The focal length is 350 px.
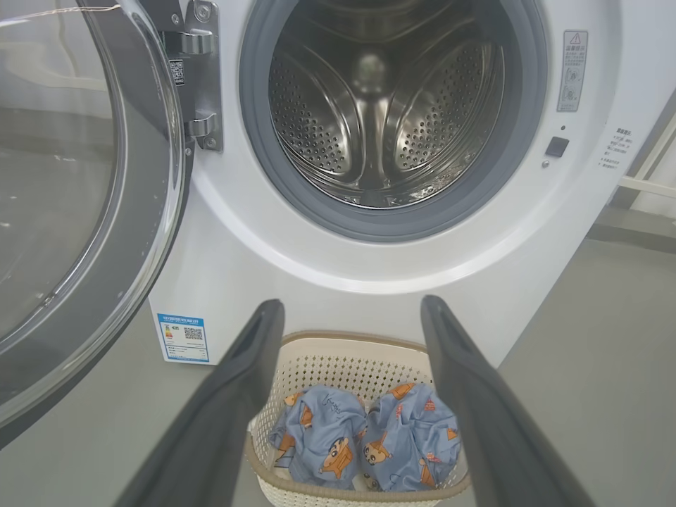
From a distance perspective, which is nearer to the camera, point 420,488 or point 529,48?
point 529,48

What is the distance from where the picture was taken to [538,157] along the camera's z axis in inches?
15.63

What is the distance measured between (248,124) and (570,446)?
0.703m

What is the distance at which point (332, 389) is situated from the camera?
48.2 centimetres

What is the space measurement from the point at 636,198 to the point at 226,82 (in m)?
1.548

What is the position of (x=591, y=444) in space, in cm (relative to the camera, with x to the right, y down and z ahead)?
(44.1, 33.4, 57.8)

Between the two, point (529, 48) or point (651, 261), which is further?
point (651, 261)

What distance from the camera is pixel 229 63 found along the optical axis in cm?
33.9

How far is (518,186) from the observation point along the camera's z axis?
16.58 inches

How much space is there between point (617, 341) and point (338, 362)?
71.4 centimetres

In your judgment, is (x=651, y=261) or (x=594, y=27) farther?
(x=651, y=261)

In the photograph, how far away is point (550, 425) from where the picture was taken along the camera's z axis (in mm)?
597

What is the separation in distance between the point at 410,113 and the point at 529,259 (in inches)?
14.27

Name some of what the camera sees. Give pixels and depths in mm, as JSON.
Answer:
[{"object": "blue label", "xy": [182, 338], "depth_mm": 554}]

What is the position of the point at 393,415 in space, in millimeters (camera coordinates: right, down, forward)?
(76, 221, 477)

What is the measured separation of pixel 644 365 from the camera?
74.5 centimetres

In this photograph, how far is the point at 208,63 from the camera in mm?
328

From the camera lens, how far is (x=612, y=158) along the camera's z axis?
0.381 metres
